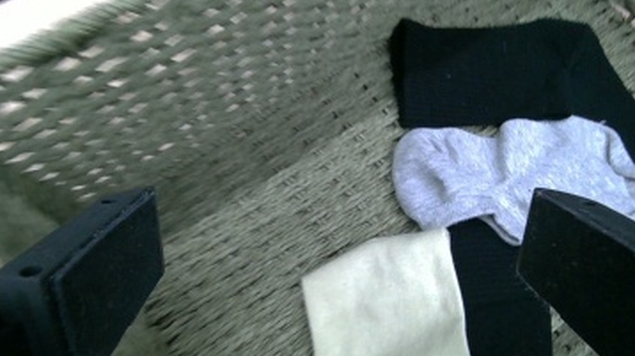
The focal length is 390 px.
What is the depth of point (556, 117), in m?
0.240
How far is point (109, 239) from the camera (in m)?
0.074
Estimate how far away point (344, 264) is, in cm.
20.6
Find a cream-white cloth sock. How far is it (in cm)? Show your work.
Location: (382, 293)
Opposite edges: (313, 338), (464, 315)
Span in pixels = sqrt((464 - 313)^2 + (338 - 315)^2) = 153 px
Actual span ≈ 7.8 cm
Distance = focal length * actual span / span in pixels = 390 * 7.8 / 153 = 19.9 cm
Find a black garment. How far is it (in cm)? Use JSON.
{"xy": [479, 77], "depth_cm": 25.1}
